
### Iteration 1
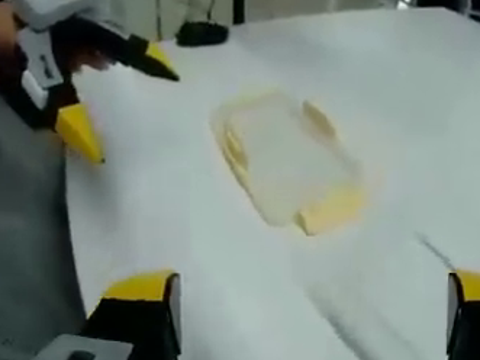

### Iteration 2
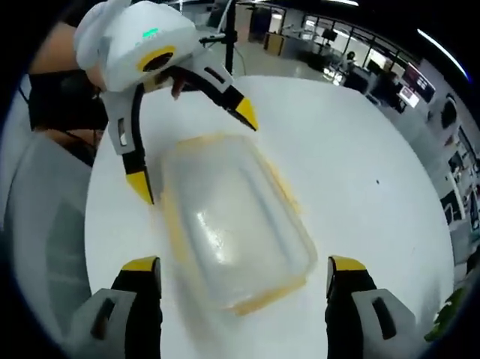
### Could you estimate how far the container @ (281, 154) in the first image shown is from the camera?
Around 31.1 centimeters.

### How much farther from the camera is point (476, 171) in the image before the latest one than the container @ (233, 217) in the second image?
6.7 centimeters.

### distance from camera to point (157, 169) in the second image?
Around 23.1 centimeters.

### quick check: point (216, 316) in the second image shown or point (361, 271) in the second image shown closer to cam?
Point (361, 271) in the second image shown.

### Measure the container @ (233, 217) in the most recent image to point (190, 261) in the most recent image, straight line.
Around 8.0 centimeters.

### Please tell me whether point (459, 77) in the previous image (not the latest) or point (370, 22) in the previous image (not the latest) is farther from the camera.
Point (370, 22) in the previous image (not the latest).

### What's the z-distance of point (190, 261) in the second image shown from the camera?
Around 16.8 centimeters.

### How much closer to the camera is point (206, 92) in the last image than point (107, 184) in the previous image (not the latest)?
15.3 centimeters.

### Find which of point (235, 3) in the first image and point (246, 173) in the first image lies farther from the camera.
Point (235, 3) in the first image.

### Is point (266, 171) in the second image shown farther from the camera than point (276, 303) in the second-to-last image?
Yes.

